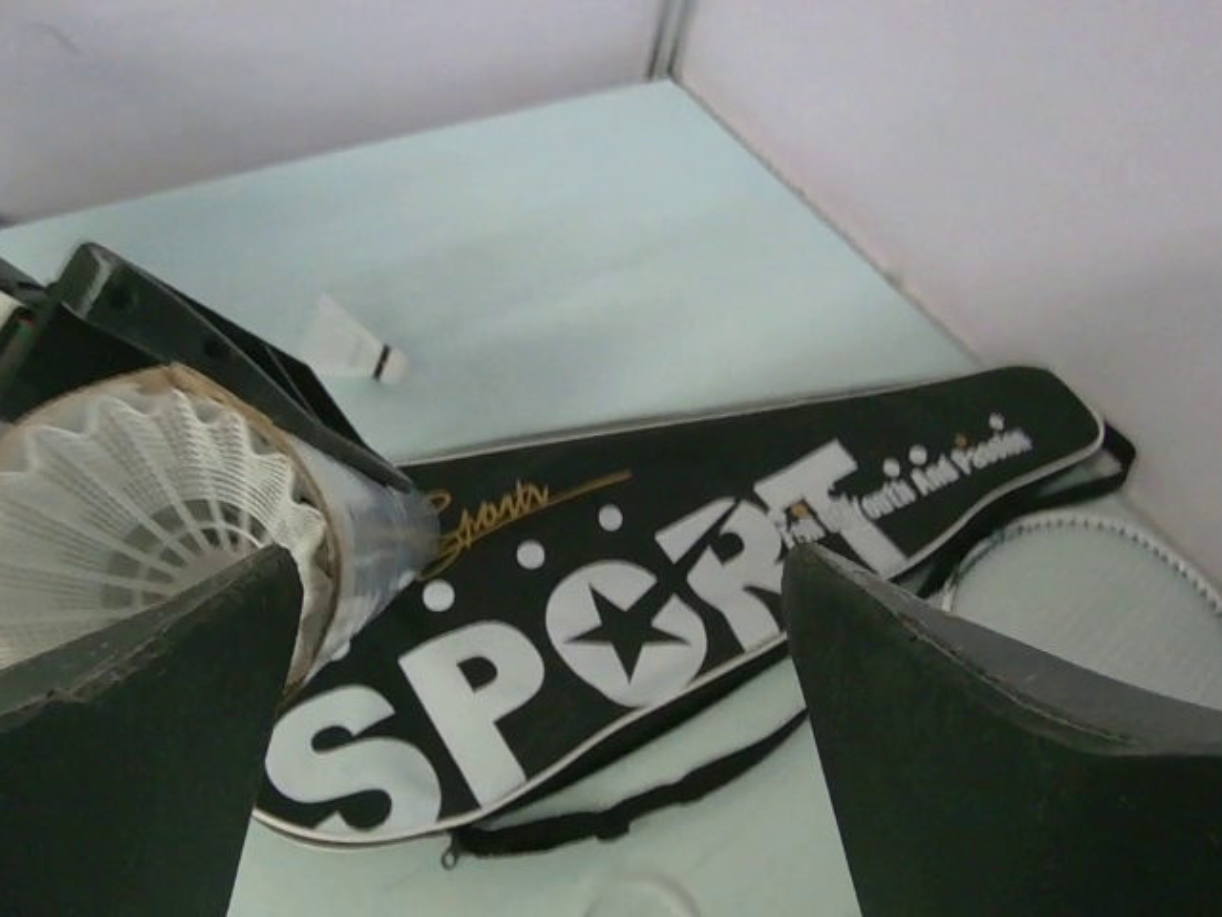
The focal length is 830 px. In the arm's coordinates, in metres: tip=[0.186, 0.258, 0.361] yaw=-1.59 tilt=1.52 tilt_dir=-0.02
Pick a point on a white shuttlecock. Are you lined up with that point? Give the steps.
White shuttlecock: pixel (130, 491)
Where the gripper would land, going straight down: (472, 885)
Error right in the image ≈ -0.075 m
Error up in the image ≈ 0.010 m
Image right, in the arm's axes = (cos(yaw), sin(yaw)) = (cos(-1.59), sin(-1.59)) = (-0.019, -1.000)
Image up, in the arm's axes = (-sin(yaw), cos(yaw)) = (1.000, -0.019)
Move = error right × image right + error up × image up = -0.075 × (-0.019, -1.000) + 0.010 × (1.000, -0.019) = (0.011, 0.075) m
Goal = tip + move = (0.186, 0.258) + (0.011, 0.075) = (0.197, 0.333) m
Distance to move = √(0.011² + 0.075²) = 0.076 m
Lined up (within 0.02 m)? 0.076 ≥ 0.02, so no
